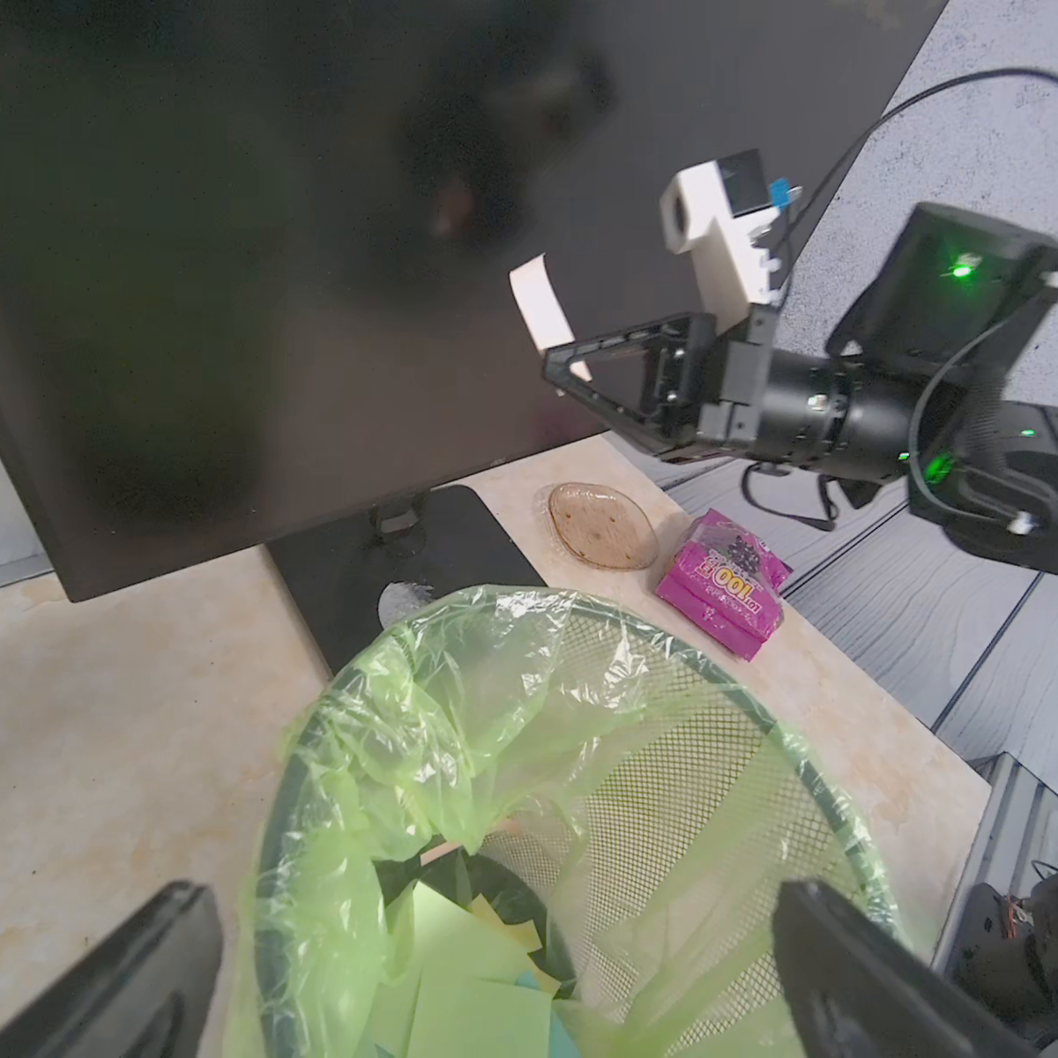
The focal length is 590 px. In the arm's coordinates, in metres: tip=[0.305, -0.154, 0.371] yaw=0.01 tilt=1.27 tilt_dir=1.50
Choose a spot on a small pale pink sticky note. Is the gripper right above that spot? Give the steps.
Small pale pink sticky note: at (539, 305)
Where the gripper would land: (354, 1023)
Offset right in the image ≈ 0.053 m
Offset up in the image ≈ 0.304 m
Image right, in the arm's axes = (cos(yaw), sin(yaw)) = (cos(0.01), sin(0.01)) = (1.000, 0.010)
Image up, in the arm's axes = (-sin(yaw), cos(yaw)) = (-0.010, 1.000)
Move = offset right × image right + offset up × image up = 0.053 × (1.000, 0.010) + 0.304 × (-0.010, 1.000) = (0.050, 0.305) m
New position = tip + move = (0.305, -0.154) + (0.050, 0.305) = (0.355, 0.151) m
Length of the move = √(0.050² + 0.305²) = 0.309 m
Lined up (within 0.02 m)? 0.309 ≥ 0.02, so no
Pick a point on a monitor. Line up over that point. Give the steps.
Monitor: at (160, 275)
Where the gripper would land: (354, 1023)
Offset right in the image ≈ -0.121 m
Offset up in the image ≈ 0.206 m
Image right, in the arm's axes = (cos(yaw), sin(yaw)) = (cos(0.01), sin(0.01)) = (1.000, 0.010)
Image up, in the arm's axes = (-sin(yaw), cos(yaw)) = (-0.010, 1.000)
Move = offset right × image right + offset up × image up = -0.121 × (1.000, 0.010) + 0.206 × (-0.010, 1.000) = (-0.123, 0.205) m
New position = tip + move = (0.305, -0.154) + (-0.123, 0.205) = (0.182, 0.051) m
Length of the move = √((-0.123)² + 0.205²) = 0.239 m
Lined up before moving (within 0.02 m)? 0.239 ≥ 0.02, so no
